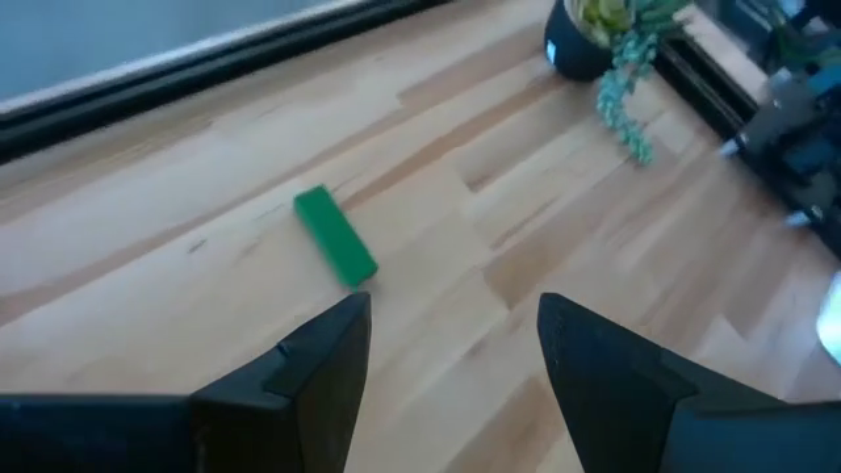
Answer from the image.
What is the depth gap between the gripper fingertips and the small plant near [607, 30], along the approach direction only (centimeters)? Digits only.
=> 34.7
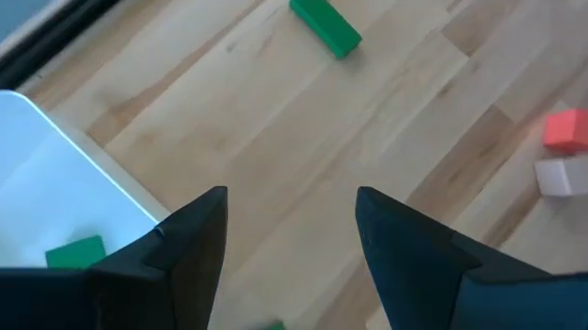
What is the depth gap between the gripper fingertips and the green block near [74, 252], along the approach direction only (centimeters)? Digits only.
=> 11.7
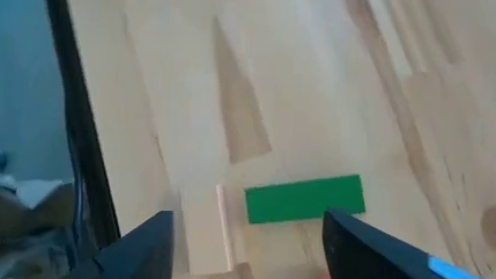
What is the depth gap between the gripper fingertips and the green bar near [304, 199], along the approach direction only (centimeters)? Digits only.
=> 12.6
